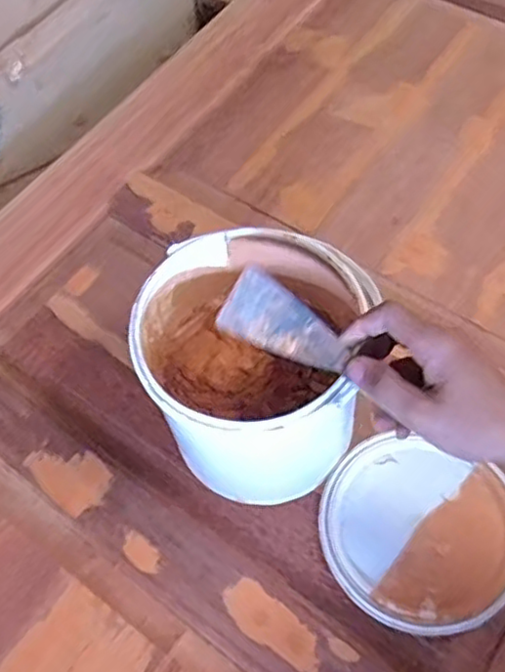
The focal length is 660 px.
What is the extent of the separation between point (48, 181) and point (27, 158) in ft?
0.702

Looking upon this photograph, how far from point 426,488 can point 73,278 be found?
1.467 feet

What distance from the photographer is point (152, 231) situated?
0.795m

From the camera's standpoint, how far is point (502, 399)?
1.300 feet

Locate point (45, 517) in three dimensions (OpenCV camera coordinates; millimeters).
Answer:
(-197, 172, 631)

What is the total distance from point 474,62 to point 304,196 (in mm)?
321

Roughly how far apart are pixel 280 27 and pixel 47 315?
1.809ft

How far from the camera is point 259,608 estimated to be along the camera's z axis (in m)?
0.567

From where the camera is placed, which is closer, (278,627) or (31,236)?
(278,627)

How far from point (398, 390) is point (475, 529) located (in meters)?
0.246

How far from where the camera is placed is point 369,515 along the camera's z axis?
622 mm

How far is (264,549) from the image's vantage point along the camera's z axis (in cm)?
60.4

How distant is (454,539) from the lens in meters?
0.590

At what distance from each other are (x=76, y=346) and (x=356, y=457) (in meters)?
0.328

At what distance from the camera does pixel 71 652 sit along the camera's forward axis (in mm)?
574

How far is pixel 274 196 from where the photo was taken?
817 mm

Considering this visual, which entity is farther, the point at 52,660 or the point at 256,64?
the point at 256,64

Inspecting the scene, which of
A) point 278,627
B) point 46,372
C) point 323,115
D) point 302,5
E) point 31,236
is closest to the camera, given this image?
point 278,627

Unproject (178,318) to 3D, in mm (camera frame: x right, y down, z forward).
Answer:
(-68, -16, 609)

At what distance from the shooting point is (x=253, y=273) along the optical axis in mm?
459

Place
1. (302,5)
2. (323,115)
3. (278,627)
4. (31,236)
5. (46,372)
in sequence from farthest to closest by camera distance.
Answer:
(302,5) > (323,115) > (31,236) > (46,372) > (278,627)

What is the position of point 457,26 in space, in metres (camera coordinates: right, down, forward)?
(0.288, -0.434, 0.935)

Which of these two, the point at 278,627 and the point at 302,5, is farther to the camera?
the point at 302,5
